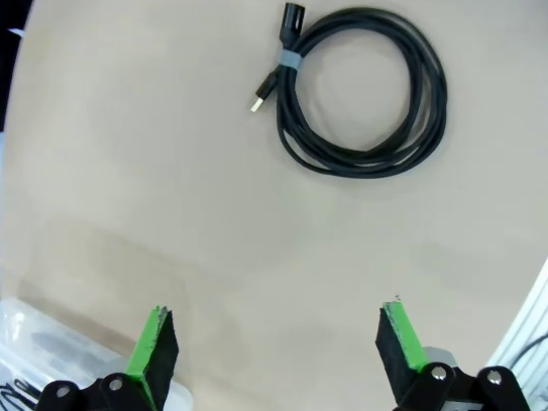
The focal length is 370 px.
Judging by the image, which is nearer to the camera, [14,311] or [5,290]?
[14,311]

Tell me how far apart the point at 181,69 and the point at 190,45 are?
0.86 inches

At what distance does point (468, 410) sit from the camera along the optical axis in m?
0.084

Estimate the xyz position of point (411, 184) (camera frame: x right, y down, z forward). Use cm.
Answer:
(11.3, -1.8, 28.6)

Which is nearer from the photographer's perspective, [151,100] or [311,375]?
[151,100]

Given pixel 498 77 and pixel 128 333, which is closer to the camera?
pixel 498 77

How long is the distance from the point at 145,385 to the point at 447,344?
0.314 m

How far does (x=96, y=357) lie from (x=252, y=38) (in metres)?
0.361

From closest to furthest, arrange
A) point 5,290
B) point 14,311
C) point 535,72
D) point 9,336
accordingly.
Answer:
point 535,72
point 9,336
point 14,311
point 5,290

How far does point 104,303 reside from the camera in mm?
369

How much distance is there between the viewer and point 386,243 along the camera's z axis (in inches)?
11.86

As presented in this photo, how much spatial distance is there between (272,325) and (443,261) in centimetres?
17.0

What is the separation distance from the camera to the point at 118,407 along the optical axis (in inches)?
3.15

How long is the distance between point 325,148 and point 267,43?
99mm

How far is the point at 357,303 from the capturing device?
31.8cm

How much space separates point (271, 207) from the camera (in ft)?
1.020

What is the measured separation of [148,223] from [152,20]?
0.623 ft

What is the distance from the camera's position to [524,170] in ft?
0.870

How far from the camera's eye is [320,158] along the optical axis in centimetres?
28.2

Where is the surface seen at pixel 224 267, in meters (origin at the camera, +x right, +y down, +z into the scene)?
(-0.046, 0.057, 0.332)

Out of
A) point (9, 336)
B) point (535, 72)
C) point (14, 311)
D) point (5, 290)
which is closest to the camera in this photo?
point (535, 72)

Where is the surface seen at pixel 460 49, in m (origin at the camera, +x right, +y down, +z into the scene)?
(0.152, -0.128, 0.253)

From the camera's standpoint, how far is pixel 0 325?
0.321 metres
